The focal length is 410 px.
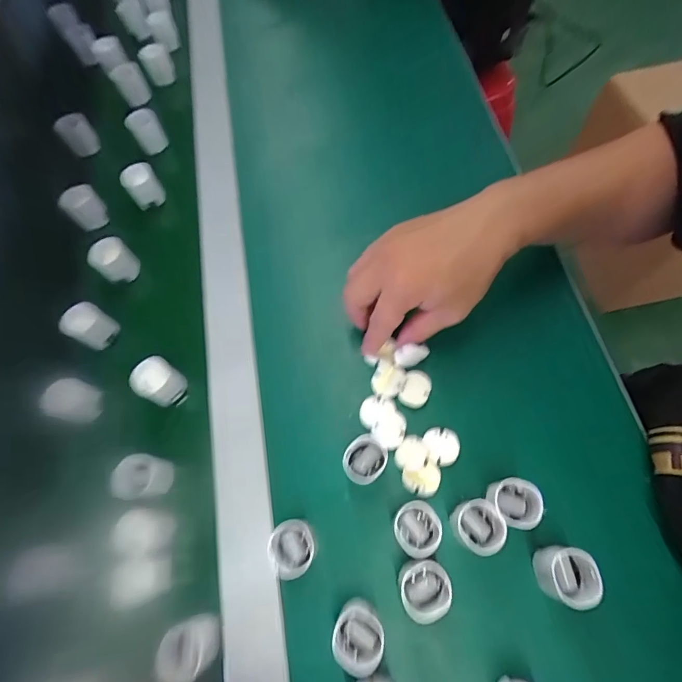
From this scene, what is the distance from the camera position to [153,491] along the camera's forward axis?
31.9 cm

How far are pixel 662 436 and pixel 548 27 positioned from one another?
926mm

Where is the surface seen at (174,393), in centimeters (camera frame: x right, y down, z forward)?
(-14.3, 4.5, 35.0)

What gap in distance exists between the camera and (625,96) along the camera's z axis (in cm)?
112.6

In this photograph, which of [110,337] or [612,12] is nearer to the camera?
[110,337]

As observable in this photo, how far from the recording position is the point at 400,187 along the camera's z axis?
0.94 metres

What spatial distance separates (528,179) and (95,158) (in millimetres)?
459

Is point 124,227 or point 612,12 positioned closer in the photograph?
point 124,227

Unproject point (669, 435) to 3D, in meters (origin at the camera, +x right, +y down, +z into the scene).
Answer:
(0.236, 0.068, 0.293)

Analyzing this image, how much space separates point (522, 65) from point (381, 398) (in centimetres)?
90.2

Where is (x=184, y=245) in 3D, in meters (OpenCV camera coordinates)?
(-0.180, -0.110, 0.469)

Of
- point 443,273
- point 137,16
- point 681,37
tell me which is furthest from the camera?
point 681,37

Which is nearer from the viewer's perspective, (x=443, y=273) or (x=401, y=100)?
(x=443, y=273)

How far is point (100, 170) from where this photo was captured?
454mm

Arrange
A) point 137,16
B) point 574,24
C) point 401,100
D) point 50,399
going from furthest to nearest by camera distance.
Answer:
point 574,24, point 401,100, point 137,16, point 50,399

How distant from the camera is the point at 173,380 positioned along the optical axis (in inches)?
13.77

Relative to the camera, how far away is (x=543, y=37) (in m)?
0.85

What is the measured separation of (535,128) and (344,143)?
537 millimetres

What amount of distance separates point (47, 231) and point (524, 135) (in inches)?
40.57

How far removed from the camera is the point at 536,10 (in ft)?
2.68

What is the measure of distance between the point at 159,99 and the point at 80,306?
333 mm

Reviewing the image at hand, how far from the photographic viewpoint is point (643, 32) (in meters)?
0.93

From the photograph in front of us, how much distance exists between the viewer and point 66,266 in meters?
0.43
